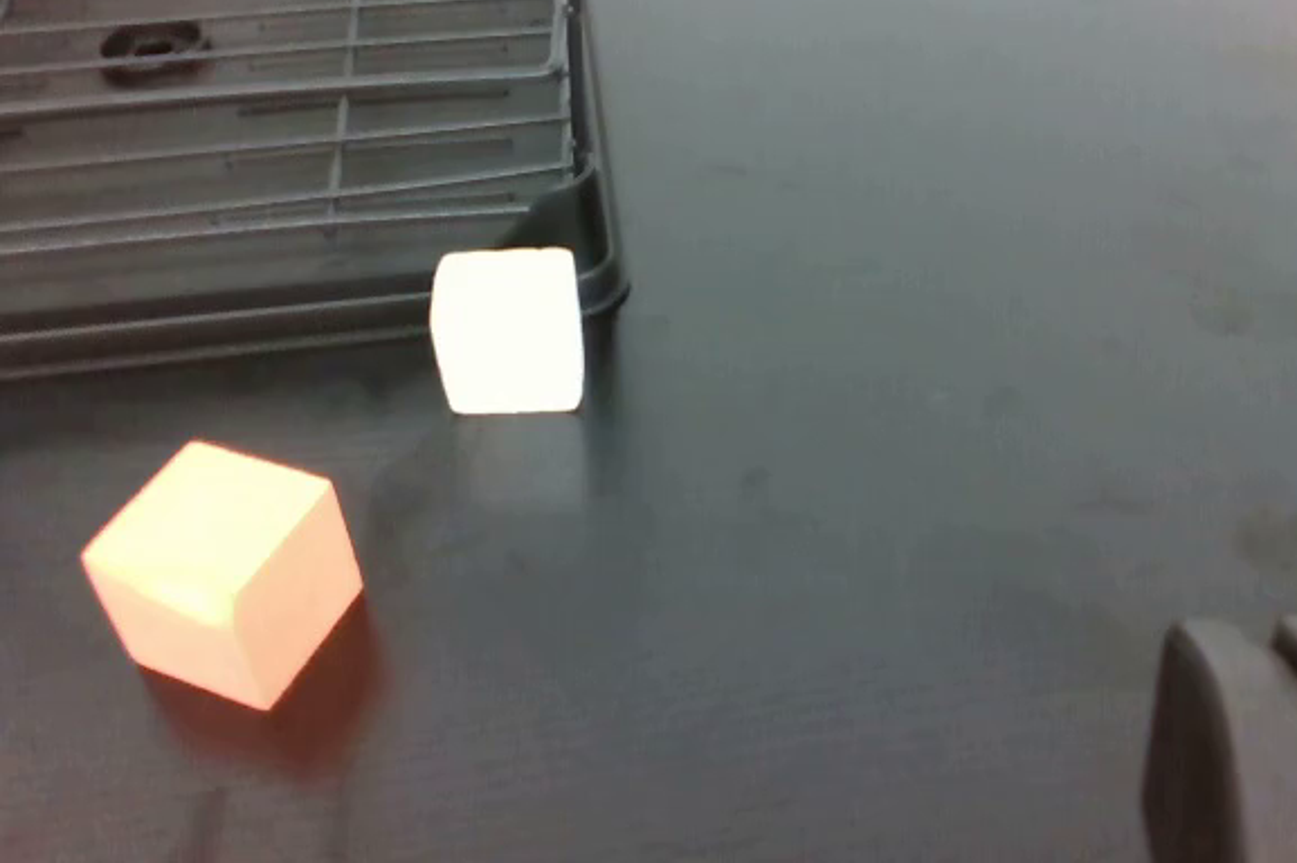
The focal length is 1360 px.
**Question:** Quick check: is the white plug-like block @ (506, 324) less than 0.077 meters wide? Return a boolean.
**Answer:** True

**Question:** Moving the orange block @ (221, 571) horizontally to reach the white plug-like block @ (506, 324): right or left?
**Answer:** right

**Question:** In terms of width, is the orange block @ (221, 571) smaller than 0.03 meters? Return a boolean.
**Answer:** False

**Question:** Which direction in the image, down or up, should the white plug-like block @ (506, 324) be moved toward the orange block @ (221, 571)?
**Answer:** down

